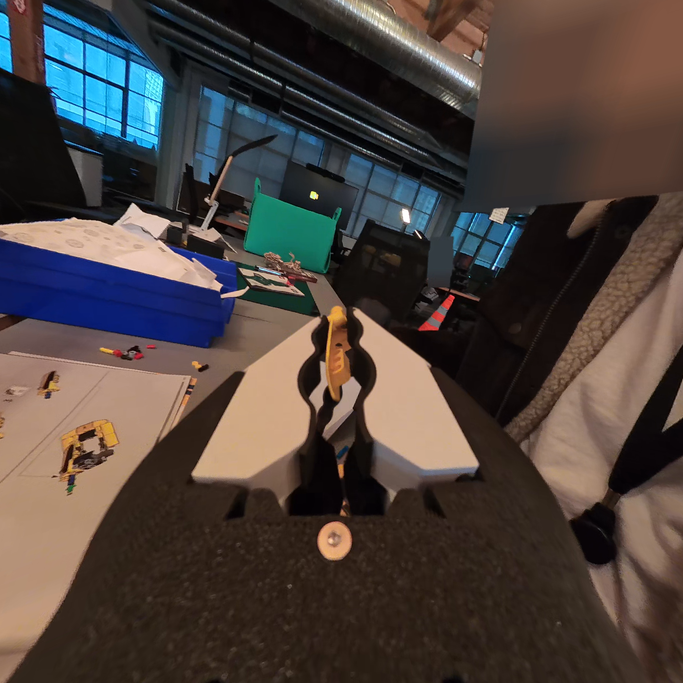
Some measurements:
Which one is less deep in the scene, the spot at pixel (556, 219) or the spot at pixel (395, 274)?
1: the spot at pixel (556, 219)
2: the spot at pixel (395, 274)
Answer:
1
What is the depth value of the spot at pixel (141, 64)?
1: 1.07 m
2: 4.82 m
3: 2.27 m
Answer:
2
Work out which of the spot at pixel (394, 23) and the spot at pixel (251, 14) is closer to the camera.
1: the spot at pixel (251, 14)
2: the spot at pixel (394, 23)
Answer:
2
